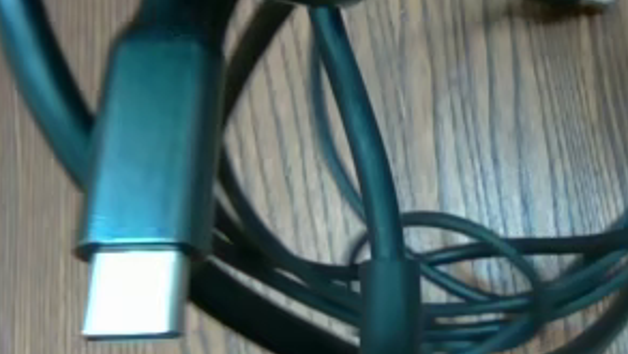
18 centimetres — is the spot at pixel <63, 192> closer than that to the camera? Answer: No.
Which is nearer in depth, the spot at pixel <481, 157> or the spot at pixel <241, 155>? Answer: It's the spot at pixel <481, 157>.
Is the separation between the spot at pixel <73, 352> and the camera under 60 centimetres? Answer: Yes.
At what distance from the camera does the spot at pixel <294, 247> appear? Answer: It's 28.1 centimetres away.
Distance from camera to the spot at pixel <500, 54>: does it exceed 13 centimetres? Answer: Yes.
